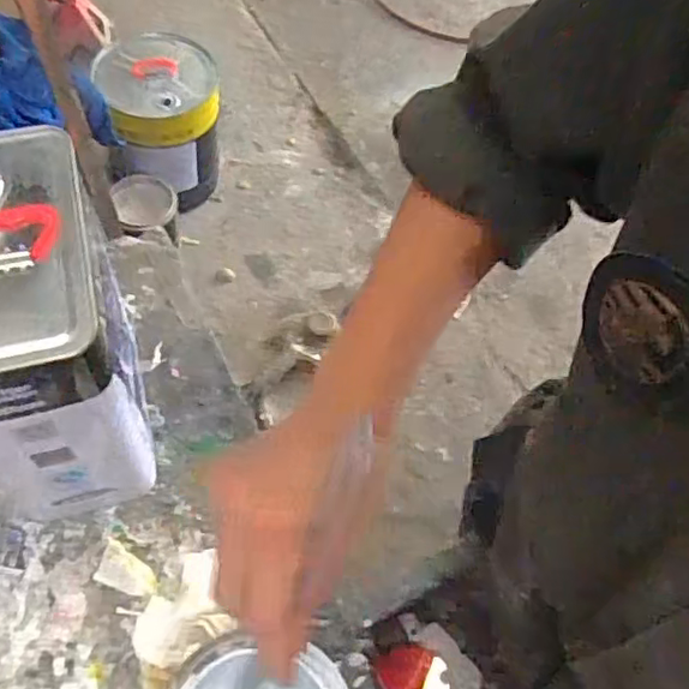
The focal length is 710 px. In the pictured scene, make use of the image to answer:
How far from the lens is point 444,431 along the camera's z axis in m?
1.520

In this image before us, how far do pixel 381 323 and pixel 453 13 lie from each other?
2.013m

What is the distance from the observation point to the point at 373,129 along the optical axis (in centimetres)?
193.2

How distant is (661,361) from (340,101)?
1.834 m

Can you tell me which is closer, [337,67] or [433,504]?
[433,504]

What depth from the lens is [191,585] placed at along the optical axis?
54.8 centimetres

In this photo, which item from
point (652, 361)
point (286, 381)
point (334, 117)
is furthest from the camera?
point (334, 117)

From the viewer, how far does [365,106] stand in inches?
77.22

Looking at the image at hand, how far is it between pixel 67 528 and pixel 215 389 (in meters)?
0.162

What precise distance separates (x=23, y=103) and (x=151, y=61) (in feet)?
2.394

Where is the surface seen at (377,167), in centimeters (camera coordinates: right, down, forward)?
(9.0, -48.6, 190.5)

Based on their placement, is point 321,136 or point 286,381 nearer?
point 286,381

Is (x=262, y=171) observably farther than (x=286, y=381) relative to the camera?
Yes

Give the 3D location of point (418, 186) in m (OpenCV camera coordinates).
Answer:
(0.043, -0.092, 0.407)

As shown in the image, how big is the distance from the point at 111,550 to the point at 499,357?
122.0cm

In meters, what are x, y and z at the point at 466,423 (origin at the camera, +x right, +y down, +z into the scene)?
(0.256, 0.160, 1.529)

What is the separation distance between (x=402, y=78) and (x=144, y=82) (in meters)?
0.815

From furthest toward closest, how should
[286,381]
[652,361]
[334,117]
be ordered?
[334,117], [286,381], [652,361]

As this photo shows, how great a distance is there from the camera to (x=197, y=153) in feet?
5.169

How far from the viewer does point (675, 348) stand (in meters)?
0.283

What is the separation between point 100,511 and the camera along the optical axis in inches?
23.20

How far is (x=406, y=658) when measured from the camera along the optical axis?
71.3 centimetres

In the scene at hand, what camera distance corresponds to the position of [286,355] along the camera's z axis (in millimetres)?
1197
